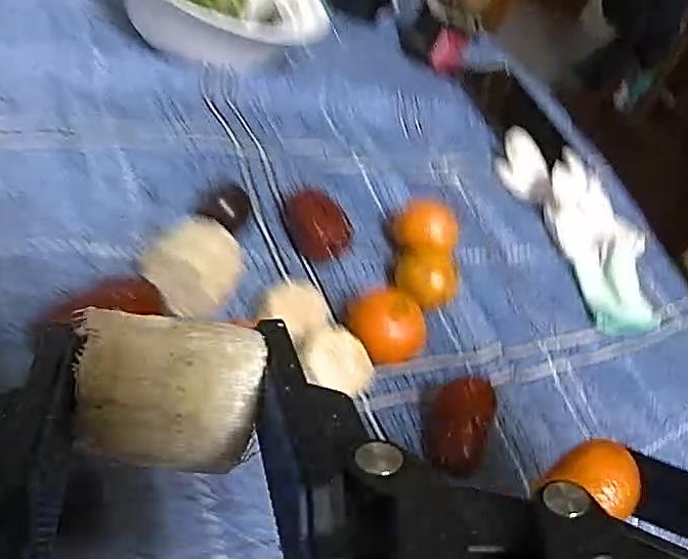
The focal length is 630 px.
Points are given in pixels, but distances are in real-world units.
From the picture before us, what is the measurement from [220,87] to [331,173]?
88 mm

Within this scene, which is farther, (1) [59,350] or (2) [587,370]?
(2) [587,370]

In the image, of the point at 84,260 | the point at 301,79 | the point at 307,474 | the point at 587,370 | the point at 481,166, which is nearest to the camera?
the point at 307,474

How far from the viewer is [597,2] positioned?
4.492 m

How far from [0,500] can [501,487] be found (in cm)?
25.5

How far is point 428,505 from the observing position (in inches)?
3.09

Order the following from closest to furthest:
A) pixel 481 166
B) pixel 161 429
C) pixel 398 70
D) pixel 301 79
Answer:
pixel 161 429, pixel 301 79, pixel 481 166, pixel 398 70

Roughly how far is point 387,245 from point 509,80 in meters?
0.311

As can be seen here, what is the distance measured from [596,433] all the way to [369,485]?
1.001 ft

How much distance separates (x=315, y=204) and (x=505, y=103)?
309mm

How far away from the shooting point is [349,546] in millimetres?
77

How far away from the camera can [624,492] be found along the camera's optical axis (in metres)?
0.164

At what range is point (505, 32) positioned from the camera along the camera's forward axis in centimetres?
340.2

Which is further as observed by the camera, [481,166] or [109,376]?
[481,166]

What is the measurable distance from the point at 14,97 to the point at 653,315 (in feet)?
1.486

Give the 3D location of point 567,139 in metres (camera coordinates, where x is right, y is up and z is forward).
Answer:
(0.212, 0.118, 0.551)

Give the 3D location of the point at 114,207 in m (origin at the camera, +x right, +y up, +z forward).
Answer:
(-0.105, 0.032, 0.274)

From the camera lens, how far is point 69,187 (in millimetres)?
267

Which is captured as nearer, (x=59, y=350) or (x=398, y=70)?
(x=59, y=350)

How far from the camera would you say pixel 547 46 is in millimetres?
3704

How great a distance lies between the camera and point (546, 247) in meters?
0.445

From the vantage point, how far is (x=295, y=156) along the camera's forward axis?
0.369 m

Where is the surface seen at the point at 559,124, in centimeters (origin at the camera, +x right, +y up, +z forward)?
(21.3, 13.6, 56.9)
